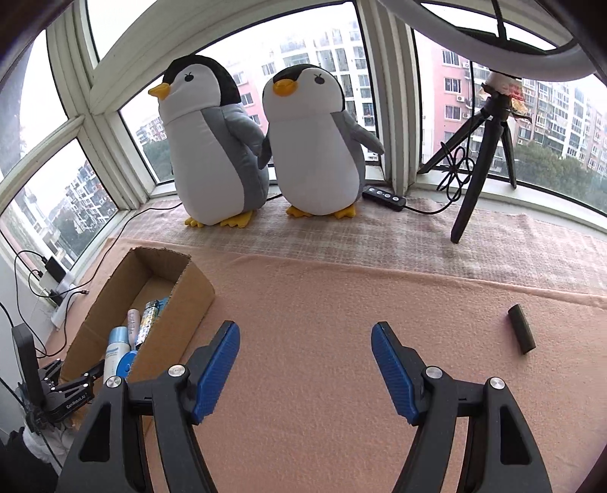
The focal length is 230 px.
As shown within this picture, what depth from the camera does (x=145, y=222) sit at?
0.500 metres

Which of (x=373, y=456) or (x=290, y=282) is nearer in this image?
(x=373, y=456)

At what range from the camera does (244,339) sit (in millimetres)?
232

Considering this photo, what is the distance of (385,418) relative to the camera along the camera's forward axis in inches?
6.04

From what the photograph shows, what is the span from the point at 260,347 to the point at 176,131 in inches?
12.79

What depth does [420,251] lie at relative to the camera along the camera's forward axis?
0.847 ft

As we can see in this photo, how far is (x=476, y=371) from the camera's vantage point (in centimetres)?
15.3

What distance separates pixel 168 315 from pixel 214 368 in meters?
0.160

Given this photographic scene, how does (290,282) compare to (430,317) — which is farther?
(290,282)

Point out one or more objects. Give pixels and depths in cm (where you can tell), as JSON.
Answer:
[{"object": "small dark rectangular block", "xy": [522, 328]}, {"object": "brown cardboard box", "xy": [190, 292], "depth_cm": 23.2}]

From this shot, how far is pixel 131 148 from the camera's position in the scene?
18.76 inches

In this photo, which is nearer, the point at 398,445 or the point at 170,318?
the point at 398,445

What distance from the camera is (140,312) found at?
282 mm

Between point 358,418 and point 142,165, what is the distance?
76.5 centimetres

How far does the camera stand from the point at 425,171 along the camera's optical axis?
314 millimetres

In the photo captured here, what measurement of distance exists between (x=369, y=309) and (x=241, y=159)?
0.271 m

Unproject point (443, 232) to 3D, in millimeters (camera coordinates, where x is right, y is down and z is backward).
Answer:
(180, -40, -265)

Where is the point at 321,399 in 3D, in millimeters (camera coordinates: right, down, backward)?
(14, 117, -178)
